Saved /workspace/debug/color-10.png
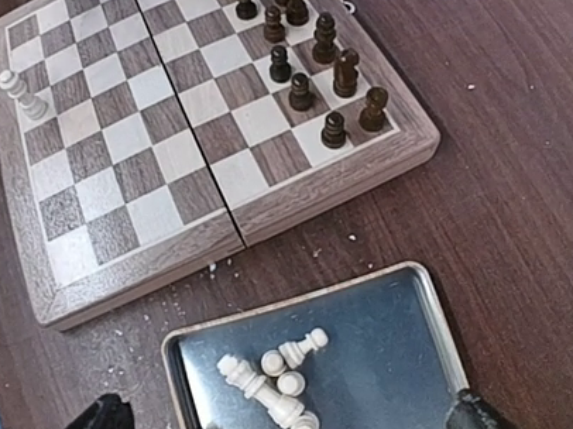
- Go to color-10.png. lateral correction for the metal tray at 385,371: right by 6.2 centimeters
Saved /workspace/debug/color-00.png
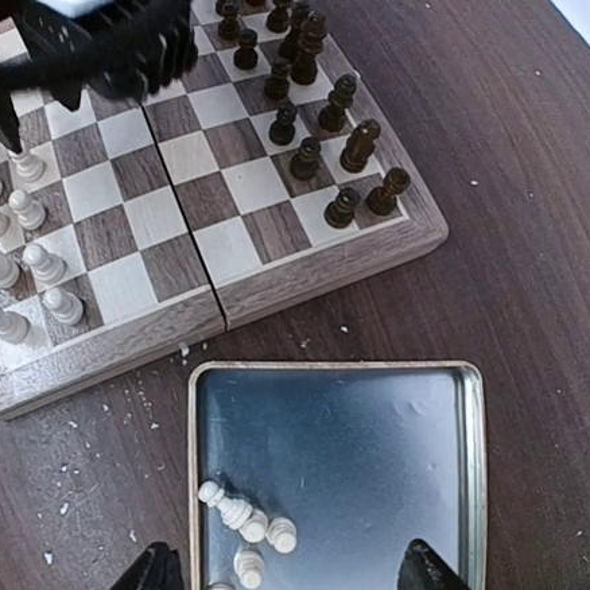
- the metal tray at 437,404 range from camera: 25.9 centimeters
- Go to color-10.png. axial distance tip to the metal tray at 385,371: 13.0 centimeters
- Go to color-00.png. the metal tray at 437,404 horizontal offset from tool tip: right by 9.0 centimeters
